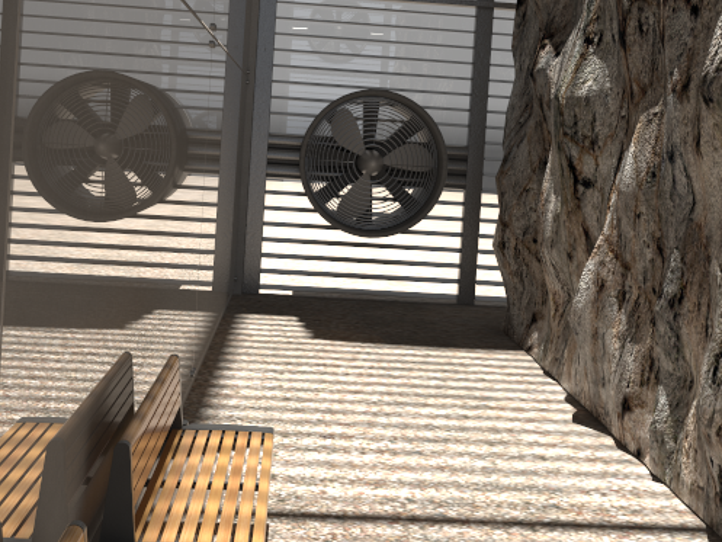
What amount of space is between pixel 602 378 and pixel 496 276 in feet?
21.9

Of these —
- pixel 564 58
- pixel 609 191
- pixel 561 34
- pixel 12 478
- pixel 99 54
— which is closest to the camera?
pixel 12 478

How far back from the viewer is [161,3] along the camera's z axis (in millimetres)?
5691

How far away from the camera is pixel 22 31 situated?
2.96m

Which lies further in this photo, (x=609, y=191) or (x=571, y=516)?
(x=609, y=191)

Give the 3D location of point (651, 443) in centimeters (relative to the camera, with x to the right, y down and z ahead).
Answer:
(171, 101, 758)

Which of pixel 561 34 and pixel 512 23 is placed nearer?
pixel 561 34

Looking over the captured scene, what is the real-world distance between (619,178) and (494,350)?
3707mm

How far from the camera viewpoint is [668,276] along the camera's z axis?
24.7 feet

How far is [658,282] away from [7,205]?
5.72 m

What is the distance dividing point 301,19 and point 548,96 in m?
4.52

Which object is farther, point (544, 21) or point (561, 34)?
point (544, 21)

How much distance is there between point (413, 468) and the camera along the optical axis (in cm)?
752

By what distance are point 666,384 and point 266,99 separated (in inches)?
331

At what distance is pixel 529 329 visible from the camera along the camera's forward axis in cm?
1225

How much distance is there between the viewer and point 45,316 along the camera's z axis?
3499 millimetres

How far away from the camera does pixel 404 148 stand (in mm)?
14162

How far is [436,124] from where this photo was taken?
13838 mm

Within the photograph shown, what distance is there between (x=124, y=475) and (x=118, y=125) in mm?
1217

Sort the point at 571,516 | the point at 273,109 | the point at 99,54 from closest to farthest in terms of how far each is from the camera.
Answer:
1. the point at 99,54
2. the point at 571,516
3. the point at 273,109

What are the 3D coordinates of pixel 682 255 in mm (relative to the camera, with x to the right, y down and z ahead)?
(1864, -92, 7409)

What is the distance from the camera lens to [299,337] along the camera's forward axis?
478 inches

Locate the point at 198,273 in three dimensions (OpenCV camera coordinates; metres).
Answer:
(-1.13, 0.02, 9.03)
